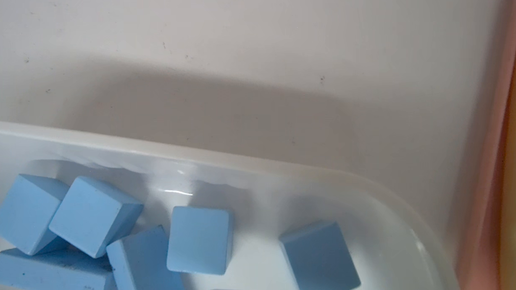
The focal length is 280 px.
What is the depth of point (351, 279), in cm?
13.8
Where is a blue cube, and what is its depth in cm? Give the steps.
Location: (316, 249)
Endpoints: (292, 272), (348, 250)
Size in pixels = √((348 − 292)² + (272 − 250)²) = 60 px
True size ≈ 2.9 cm
Distance from the camera = focal length × true size ÷ size in pixels = 280 × 2.9 ÷ 60 = 13.5 cm
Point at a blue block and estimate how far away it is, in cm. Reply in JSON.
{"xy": [150, 286], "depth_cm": 14.6}
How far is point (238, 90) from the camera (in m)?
0.19
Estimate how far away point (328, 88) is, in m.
0.19
